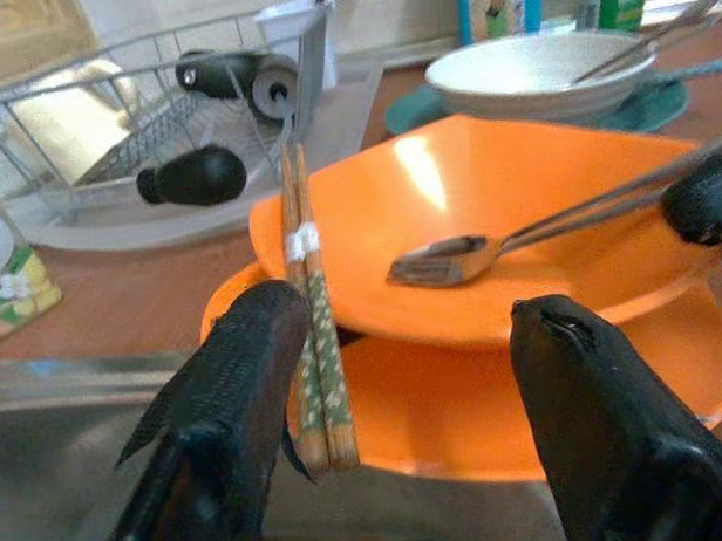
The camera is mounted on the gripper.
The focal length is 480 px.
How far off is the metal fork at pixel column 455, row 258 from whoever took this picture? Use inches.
The depth is 9.5 inches.
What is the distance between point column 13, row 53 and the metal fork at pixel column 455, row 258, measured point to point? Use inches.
~20.5 inches
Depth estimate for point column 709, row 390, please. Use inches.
About 6.1 inches.
